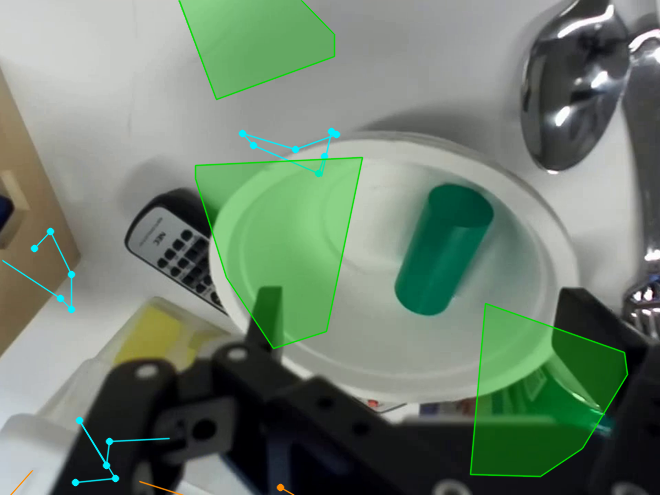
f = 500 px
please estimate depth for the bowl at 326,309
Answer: approximately 0.28 m
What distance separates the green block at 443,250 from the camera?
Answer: approximately 0.23 m
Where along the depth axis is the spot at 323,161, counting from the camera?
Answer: approximately 0.18 m
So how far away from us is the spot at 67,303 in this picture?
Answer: approximately 0.37 m
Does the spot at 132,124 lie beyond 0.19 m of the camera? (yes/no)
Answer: yes
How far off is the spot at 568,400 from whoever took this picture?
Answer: approximately 0.25 m
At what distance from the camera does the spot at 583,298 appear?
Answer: approximately 0.15 m
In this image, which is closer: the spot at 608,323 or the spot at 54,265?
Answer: the spot at 608,323
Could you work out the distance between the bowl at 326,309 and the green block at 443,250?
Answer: approximately 0.08 m
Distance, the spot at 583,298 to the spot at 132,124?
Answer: approximately 0.22 m
